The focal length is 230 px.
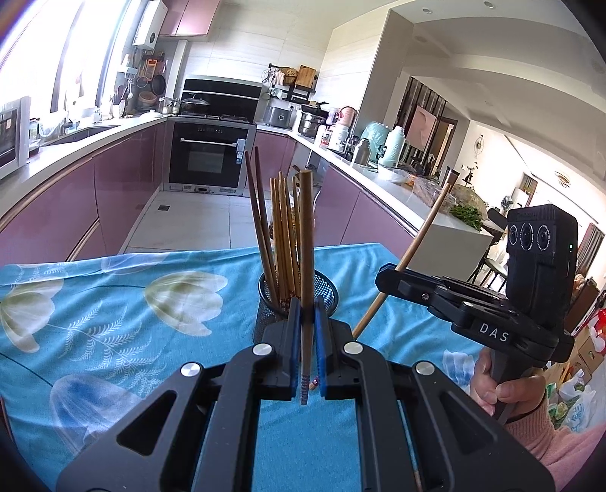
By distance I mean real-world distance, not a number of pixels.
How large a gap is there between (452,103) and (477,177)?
5.128 feet

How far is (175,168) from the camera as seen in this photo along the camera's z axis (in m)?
2.01

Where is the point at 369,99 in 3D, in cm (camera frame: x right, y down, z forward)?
(50.1, -114.6, 153.5)

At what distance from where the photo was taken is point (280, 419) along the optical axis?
20.1cm

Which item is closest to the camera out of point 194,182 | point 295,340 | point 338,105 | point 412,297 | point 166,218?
point 295,340

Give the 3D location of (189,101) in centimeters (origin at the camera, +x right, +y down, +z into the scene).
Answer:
(-116.1, -142.9, 180.4)

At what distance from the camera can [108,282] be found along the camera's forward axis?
258 millimetres

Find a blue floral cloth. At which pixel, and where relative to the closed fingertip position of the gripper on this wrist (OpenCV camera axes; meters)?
(114, 322), offset (-0.256, 0.069, 0.090)

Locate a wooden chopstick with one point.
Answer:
(306, 242)

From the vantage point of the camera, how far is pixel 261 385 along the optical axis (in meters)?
0.07

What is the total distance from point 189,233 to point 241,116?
4.855 ft

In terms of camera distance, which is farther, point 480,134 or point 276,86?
point 480,134

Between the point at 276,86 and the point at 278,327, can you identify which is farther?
the point at 276,86

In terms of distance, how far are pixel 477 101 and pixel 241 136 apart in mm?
3673

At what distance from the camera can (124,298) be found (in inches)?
10.01

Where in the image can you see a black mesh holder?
(326, 291)

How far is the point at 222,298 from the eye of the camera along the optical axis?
0.33 m

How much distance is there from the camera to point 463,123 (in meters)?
3.48

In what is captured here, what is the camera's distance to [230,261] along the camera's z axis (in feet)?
1.30

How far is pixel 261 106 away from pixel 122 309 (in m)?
2.70
